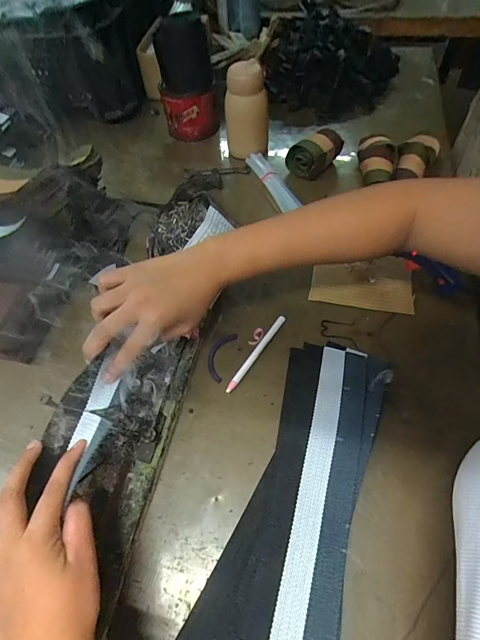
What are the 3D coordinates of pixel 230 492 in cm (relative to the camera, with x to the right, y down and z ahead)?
(-1.0, 17.6, 34.7)

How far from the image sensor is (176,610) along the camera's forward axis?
0.301 m

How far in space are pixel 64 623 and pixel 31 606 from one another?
2.4 centimetres

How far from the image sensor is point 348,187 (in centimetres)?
60.1

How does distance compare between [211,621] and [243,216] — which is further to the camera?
[243,216]

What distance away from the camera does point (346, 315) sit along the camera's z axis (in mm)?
448

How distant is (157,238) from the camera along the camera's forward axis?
0.387 m

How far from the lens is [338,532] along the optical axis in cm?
30.6

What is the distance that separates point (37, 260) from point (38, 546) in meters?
0.332

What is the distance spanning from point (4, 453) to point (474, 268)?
1.691ft

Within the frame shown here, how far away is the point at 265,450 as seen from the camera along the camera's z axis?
0.365m

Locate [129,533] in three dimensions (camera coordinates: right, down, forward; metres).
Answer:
(-0.104, 0.202, 0.321)

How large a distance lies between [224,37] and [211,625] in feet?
3.632

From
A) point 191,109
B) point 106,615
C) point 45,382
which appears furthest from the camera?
point 191,109

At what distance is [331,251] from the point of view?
0.336 meters

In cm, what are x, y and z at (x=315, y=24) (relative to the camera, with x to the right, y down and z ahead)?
(14.5, -56.9, 65.5)

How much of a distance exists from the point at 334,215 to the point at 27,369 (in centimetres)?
40.8

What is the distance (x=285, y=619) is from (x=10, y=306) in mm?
455

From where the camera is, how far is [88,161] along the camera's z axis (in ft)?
1.426

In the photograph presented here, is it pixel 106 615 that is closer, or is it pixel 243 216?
pixel 106 615

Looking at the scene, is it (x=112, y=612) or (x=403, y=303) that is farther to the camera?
(x=403, y=303)

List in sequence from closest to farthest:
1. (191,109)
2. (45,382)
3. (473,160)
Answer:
(45,382), (473,160), (191,109)

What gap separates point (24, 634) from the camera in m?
0.214
